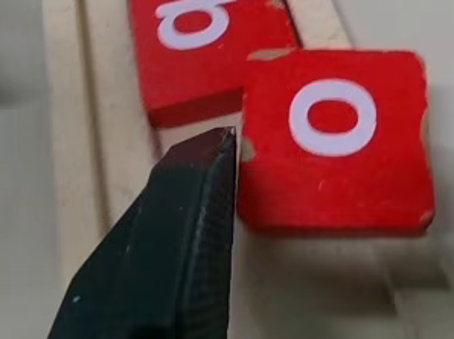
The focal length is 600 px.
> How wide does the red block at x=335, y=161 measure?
30 mm
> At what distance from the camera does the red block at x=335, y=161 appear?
98 mm
